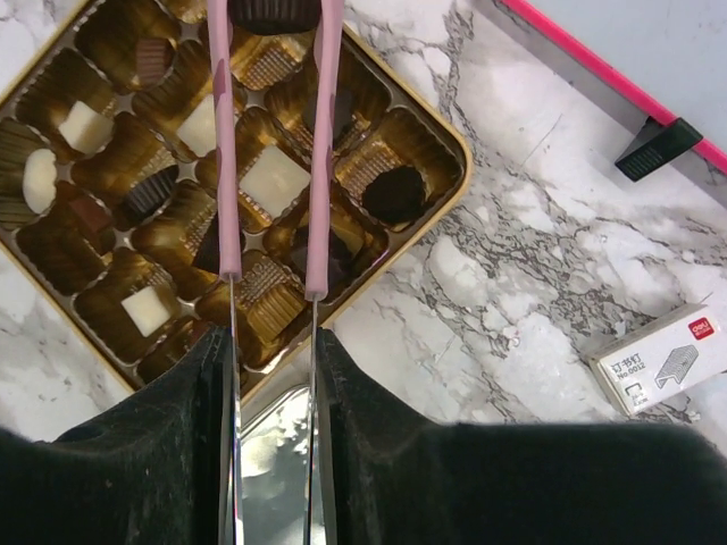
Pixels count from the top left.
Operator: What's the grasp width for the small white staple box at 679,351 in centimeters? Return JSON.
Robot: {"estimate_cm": 3.3}
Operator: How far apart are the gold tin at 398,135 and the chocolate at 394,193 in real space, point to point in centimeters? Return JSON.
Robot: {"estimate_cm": 2.6}
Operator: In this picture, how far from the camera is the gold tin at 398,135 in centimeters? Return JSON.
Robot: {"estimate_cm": 22.3}
